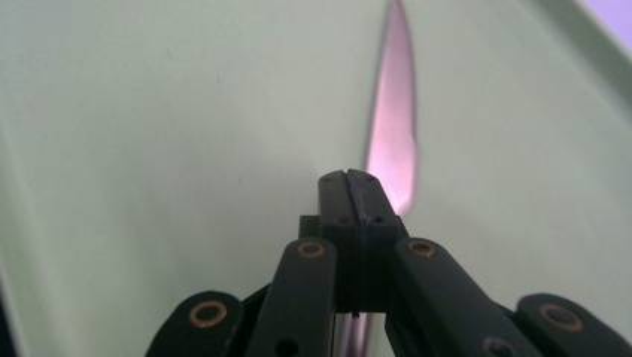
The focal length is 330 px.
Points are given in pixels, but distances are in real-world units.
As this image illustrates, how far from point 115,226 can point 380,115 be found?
13.2 cm

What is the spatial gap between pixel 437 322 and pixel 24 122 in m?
0.211

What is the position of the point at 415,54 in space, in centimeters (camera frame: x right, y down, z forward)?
(4.5, -5.7, 14.7)

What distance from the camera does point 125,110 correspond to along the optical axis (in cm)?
16.1

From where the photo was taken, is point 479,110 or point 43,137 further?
point 43,137

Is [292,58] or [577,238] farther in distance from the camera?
[292,58]

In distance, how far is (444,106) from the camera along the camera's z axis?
5.56 inches

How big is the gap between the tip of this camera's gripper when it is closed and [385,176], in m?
0.035

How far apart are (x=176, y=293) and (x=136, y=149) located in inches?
2.81

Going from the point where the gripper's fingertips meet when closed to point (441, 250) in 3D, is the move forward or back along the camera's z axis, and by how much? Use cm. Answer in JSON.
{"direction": "back", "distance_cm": 4.2}

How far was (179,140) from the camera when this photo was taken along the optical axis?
6.06 inches

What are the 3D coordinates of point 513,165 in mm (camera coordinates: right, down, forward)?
(82, -5, 133)

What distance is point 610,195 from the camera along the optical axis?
126 millimetres

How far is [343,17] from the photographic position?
0.156 m

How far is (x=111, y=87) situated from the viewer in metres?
0.165

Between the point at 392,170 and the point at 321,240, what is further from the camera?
the point at 392,170

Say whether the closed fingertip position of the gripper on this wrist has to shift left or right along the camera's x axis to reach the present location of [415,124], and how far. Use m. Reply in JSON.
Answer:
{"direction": "right", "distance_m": 0.035}

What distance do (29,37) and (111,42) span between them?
49mm

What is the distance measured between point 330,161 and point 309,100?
31 millimetres

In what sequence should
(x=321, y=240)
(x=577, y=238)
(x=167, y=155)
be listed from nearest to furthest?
(x=321, y=240) < (x=577, y=238) < (x=167, y=155)

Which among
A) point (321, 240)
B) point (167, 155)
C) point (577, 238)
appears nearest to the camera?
point (321, 240)

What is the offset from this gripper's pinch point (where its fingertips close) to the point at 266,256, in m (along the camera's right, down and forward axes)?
(-0.030, 0.027, 0.026)

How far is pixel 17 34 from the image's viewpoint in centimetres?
17.8

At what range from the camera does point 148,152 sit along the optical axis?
0.155 meters

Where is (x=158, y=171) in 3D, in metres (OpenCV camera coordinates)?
(-0.074, -0.003, 0.152)

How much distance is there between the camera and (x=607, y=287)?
0.120 m

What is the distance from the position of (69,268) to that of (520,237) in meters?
0.196
